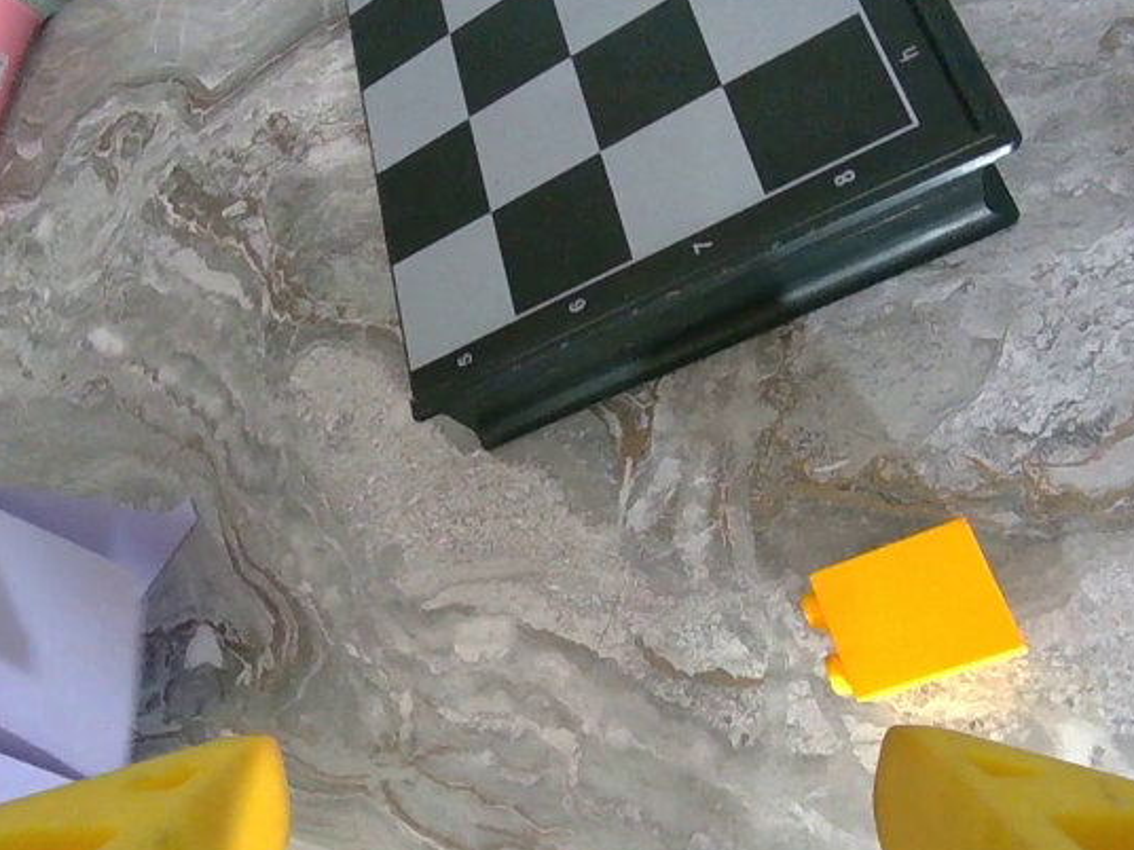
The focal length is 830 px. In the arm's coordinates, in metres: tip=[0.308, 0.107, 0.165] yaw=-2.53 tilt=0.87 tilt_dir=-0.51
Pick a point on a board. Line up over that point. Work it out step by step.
Board: at (616, 132)
Spot straight below the gripper: (838, 744)
Gap right in the image ≈ -0.037 m
Gap up in the image ≈ 0.176 m
Image right, in the arm's axes = (cos(yaw), sin(yaw)) = (cos(-2.53), sin(-2.53)) = (-0.819, -0.574)
Image up, in the arm's axes = (-sin(yaw), cos(yaw)) = (0.574, -0.819)
Move = gap right × image right + gap up × image up = -0.037 × (-0.819, -0.574) + 0.176 × (0.574, -0.819) = (0.131, -0.123) m
New position = tip + move = (0.308, 0.107) + (0.131, -0.123) = (0.439, -0.016) m
Distance to move = √(0.131² + (-0.123)²) = 0.180 m
Lined up already (within 0.02 m)? 0.180 ≥ 0.02, so no
